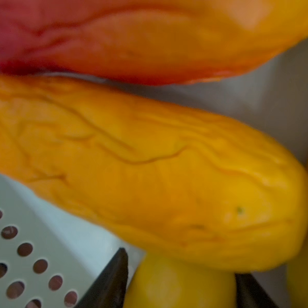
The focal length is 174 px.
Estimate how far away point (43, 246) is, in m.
0.123
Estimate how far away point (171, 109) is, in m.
0.055
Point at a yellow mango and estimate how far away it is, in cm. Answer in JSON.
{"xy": [178, 284], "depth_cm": 6.1}
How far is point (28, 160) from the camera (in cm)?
5.6
